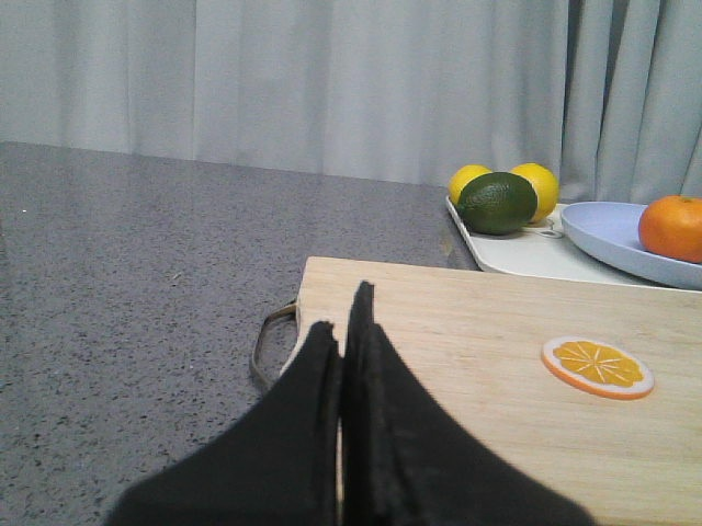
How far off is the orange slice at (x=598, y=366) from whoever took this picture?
approx. 29.7 cm
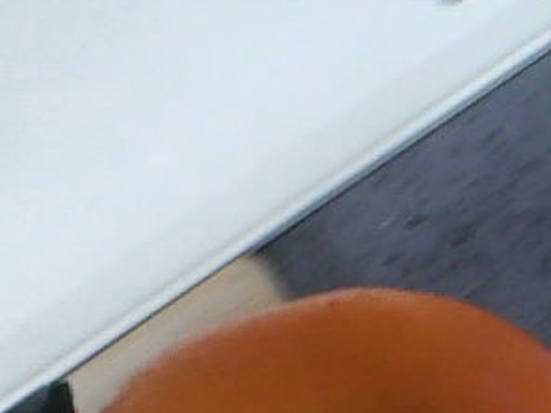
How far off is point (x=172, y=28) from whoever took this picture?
approx. 24.7 cm
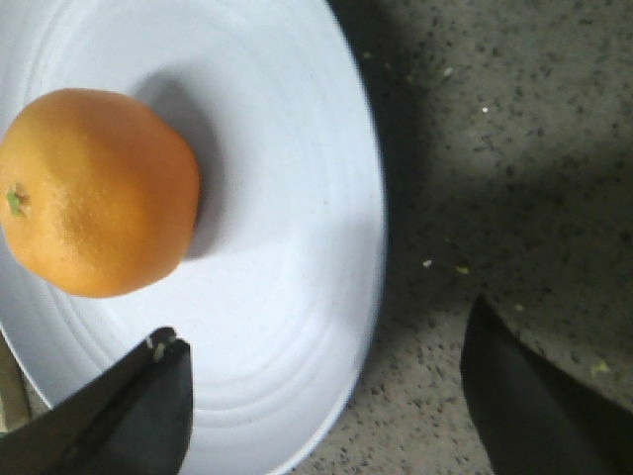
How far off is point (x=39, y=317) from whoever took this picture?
approx. 25.1 cm
